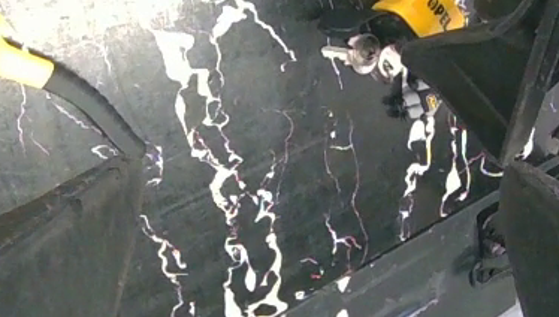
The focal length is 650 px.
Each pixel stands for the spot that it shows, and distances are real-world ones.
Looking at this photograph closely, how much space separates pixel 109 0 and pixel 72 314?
0.192m

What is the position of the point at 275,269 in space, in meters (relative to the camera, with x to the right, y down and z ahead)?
(-0.001, 0.065, 0.392)

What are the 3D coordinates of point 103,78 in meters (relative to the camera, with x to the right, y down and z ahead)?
(-0.077, -0.036, 0.290)

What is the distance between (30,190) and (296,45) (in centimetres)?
14.6

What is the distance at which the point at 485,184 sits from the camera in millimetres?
476

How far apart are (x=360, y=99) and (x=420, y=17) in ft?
0.204

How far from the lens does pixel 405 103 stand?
39.0 cm

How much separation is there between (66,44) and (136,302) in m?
0.142

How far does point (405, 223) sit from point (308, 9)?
178 mm

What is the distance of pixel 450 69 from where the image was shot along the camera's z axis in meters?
0.292

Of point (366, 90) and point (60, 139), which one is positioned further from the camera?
point (366, 90)

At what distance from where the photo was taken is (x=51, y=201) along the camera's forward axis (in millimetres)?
115

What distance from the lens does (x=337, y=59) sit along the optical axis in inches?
14.04

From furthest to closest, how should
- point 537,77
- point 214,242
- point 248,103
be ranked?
point 214,242 → point 248,103 → point 537,77

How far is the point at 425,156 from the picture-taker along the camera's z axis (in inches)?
16.79

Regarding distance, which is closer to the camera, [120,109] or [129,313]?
[120,109]

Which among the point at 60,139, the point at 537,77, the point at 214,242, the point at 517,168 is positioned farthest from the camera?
the point at 214,242

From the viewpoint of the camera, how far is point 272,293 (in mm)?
398

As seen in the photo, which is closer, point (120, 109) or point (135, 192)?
point (135, 192)

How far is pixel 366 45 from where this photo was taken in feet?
1.153

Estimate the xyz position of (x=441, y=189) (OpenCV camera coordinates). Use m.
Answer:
(0.114, 0.021, 0.449)

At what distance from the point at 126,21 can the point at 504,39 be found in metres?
0.162

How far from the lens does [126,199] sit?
0.143m
